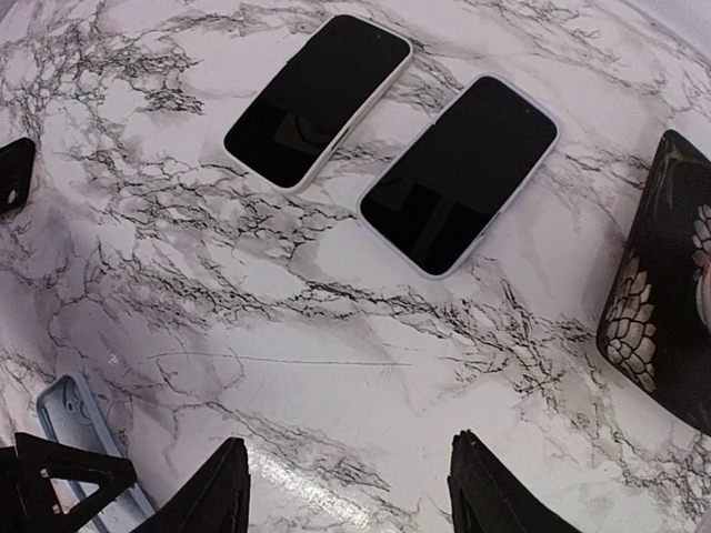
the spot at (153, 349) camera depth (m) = 0.250
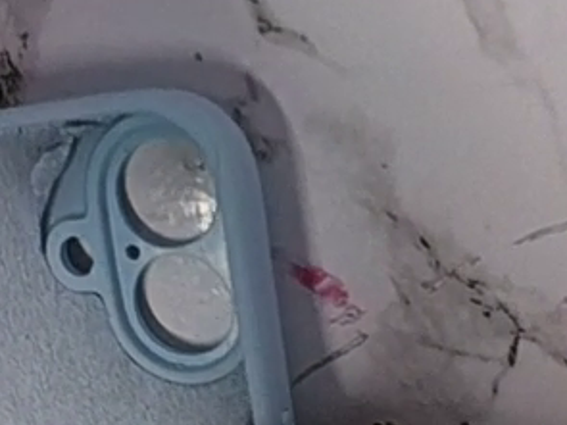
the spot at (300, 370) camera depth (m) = 0.101
